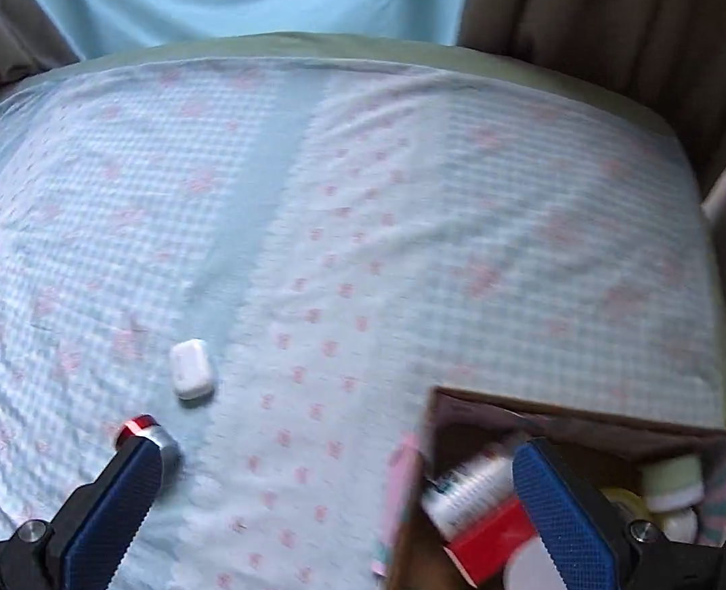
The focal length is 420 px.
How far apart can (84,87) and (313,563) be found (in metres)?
0.884

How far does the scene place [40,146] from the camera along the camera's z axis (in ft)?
1.824

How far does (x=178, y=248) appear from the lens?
0.448 metres

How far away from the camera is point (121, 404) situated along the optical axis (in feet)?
1.225

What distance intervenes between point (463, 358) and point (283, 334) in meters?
0.176

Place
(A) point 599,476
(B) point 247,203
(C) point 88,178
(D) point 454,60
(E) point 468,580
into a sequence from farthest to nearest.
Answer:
(D) point 454,60 → (C) point 88,178 → (B) point 247,203 → (A) point 599,476 → (E) point 468,580

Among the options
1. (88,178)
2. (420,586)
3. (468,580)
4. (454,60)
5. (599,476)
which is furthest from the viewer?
(454,60)

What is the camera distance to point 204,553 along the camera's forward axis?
1.022ft

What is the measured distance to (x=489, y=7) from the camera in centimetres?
54.9

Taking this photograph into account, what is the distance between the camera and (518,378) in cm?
37.2

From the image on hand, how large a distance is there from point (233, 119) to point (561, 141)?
45.4cm

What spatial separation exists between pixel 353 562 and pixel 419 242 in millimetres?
321

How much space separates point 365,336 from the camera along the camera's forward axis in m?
0.398

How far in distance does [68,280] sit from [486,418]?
50.8cm

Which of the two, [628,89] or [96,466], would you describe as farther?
[628,89]

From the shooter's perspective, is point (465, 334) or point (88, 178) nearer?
point (465, 334)

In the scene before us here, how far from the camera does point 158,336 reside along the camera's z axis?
0.405m

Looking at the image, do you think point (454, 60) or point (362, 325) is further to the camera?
point (454, 60)

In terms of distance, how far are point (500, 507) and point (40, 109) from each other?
39.81 inches

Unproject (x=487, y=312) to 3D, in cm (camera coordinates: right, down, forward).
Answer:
(12.4, 1.6, 40.0)

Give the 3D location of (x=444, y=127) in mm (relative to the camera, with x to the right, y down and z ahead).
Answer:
(108, -219, 506)

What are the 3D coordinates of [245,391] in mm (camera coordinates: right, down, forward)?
(-113, 92, 381)

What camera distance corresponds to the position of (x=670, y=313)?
0.384 meters
